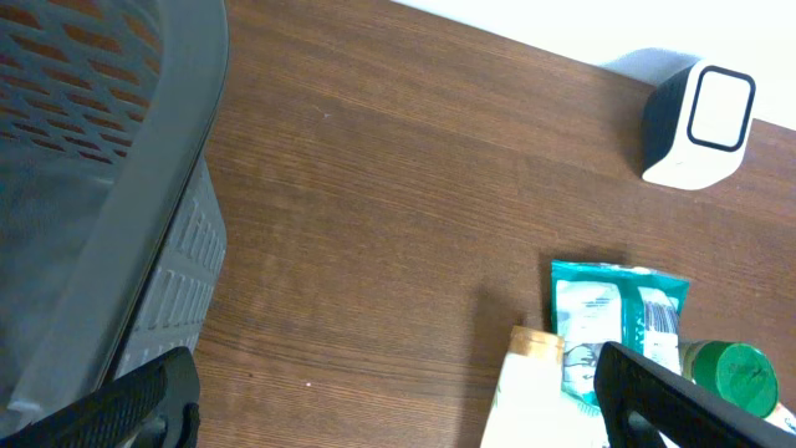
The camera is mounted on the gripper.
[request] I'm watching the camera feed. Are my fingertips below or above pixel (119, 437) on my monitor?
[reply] above
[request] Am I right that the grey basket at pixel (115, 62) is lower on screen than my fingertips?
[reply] no
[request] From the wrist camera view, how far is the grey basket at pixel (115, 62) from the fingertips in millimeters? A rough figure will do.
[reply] 217 mm
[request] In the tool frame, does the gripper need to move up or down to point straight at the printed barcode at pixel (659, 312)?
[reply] down
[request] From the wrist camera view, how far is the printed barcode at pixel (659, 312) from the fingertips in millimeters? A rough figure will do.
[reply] 402 mm
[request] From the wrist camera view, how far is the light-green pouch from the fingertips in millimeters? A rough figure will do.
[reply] 384 mm
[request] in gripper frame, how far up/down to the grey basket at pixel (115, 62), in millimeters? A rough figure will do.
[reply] 57 mm up
